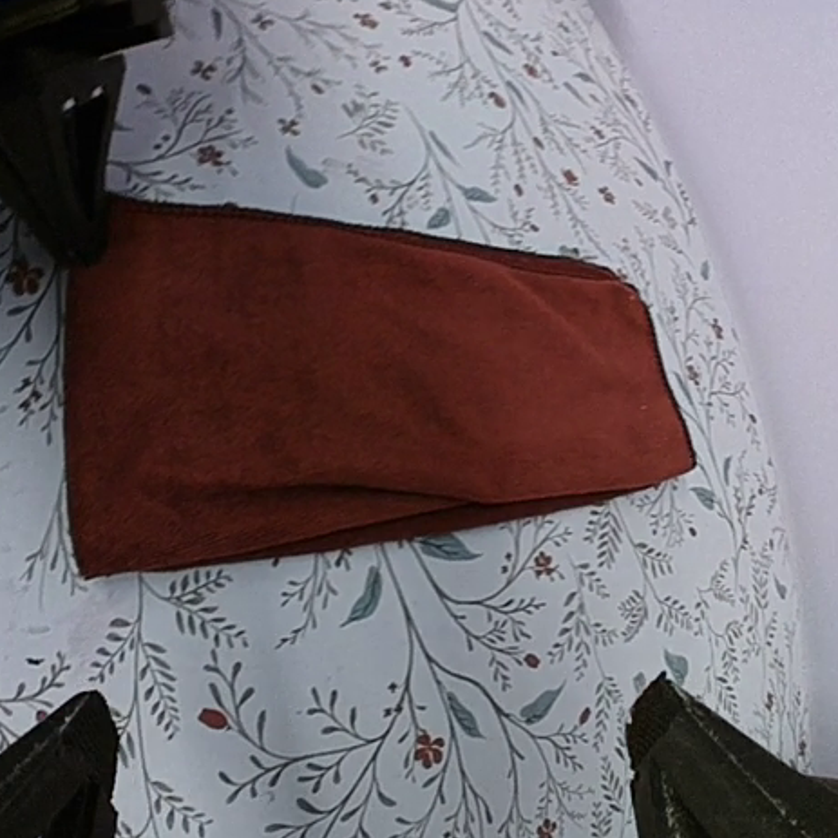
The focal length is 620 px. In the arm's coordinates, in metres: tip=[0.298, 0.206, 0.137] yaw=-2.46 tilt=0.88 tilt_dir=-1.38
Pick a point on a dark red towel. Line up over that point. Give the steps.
Dark red towel: pixel (288, 386)
Where the gripper would land: (197, 663)
Gap right in the picture ≈ 0.029 m
Gap up in the picture ≈ 0.104 m
Picture right, in the arm's axes = (cos(yaw), sin(yaw)) = (cos(-2.46), sin(-2.46)) = (-0.777, -0.630)
Picture up, in the arm's axes = (-sin(yaw), cos(yaw)) = (0.630, -0.777)
Move = gap right · picture right + gap up · picture up = 0.029 · (-0.777, -0.630) + 0.104 · (0.630, -0.777) = (0.043, -0.099) m
New position = tip + move = (0.298, 0.206) + (0.043, -0.099) = (0.341, 0.107) m
Distance to move = √(0.043² + (-0.099)²) = 0.108 m
Lined up before moving (within 0.02 m)? 0.108 ≥ 0.02, so no
